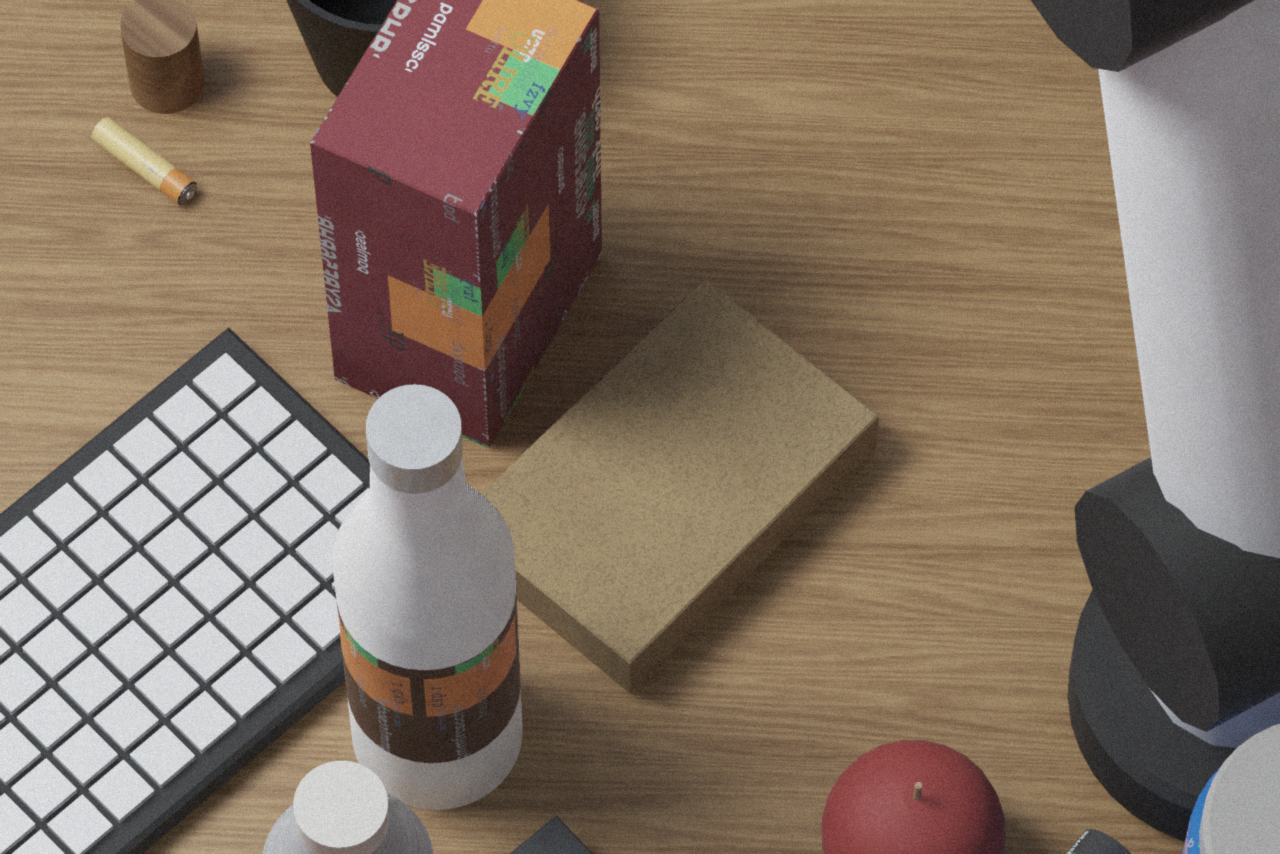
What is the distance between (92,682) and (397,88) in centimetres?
24.1

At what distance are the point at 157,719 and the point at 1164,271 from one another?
0.423 meters

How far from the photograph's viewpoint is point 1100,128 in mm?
2035

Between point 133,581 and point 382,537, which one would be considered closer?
point 382,537

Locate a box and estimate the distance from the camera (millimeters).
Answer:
(674,482), 1937 millimeters

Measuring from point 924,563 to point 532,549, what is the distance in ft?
0.466

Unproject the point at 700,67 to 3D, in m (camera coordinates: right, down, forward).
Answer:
(0.023, -0.135, 2.047)

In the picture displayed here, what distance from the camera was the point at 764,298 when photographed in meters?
2.001

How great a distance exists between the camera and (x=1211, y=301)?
1.687m

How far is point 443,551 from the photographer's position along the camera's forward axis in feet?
5.773

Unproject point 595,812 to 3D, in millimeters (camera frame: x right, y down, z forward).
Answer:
(-16, 135, 1906)

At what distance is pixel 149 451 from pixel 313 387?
69 millimetres

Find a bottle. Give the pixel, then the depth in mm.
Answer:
(428, 612), 1776 mm

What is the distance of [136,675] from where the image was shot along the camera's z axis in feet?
6.280

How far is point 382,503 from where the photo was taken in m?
1.740

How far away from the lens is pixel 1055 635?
193.8 cm

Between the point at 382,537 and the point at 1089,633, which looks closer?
the point at 382,537

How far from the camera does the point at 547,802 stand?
190.8 cm
